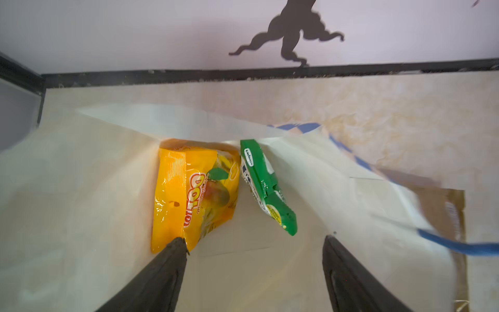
If the yellow-orange packet at (189,194) slides right in the image, does the sideways gap between it and the narrow green packet at (267,189) get smaller? Yes
An arm moving in from the image's left side grabs the first object it reaches horizontally. Which is it, the narrow green packet at (267,189) or the yellow-orange packet at (189,194)? The yellow-orange packet
